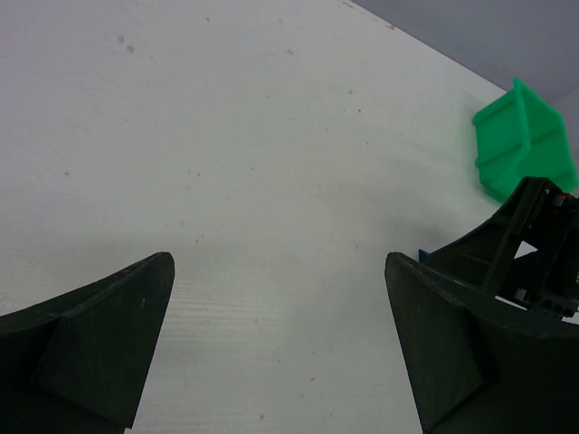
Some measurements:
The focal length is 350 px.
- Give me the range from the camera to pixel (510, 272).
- 11.1 inches
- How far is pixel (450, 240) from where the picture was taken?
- 17.5 inches
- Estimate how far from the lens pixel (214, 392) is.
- 9.6 inches
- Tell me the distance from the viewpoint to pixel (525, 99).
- 21.3 inches
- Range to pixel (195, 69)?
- 13.2 inches
